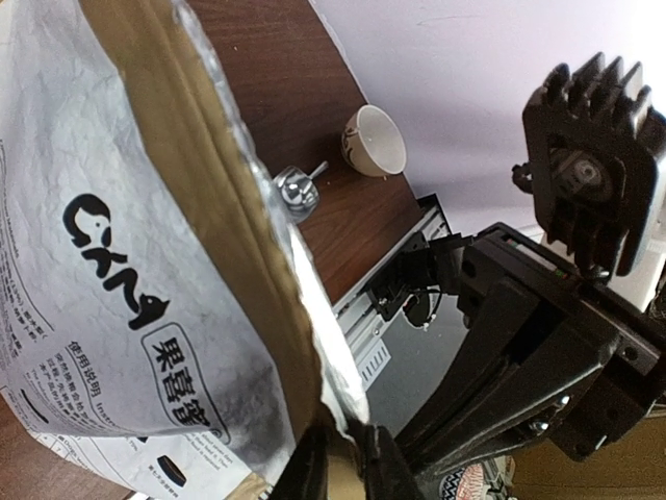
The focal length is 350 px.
<question>In this picture, how far from the camera is pixel (315, 21)?</question>
<answer>56.9 cm.</answer>
<question>Which one is more distant from the lens: pixel (492, 244) or pixel (269, 93)?</question>
<answer>Pixel (269, 93).</answer>
<question>For this image, determine the depth of pixel (362, 284).</question>
<answer>51.3 cm.</answer>
<question>What's the range from the camera to pixel (415, 396)?</question>
<answer>55.0 cm.</answer>
<question>I'd like the distance from the camera to pixel (377, 144).</question>
<answer>55.6 cm.</answer>
<question>How much distance separates the camera from pixel (583, 484)?</question>
<answer>170.7 cm.</answer>
<question>how far apart pixel (362, 284) and pixel (492, 244)</question>
<answer>38.6 cm.</answer>
